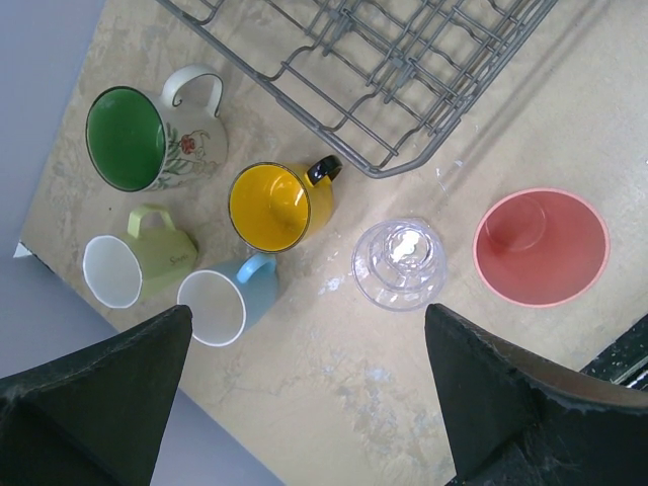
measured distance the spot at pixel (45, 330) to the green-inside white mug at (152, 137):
0.342 m
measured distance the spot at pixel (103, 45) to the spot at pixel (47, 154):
0.186 m
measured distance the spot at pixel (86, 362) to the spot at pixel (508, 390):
0.093 m
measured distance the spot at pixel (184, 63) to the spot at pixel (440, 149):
0.322 m
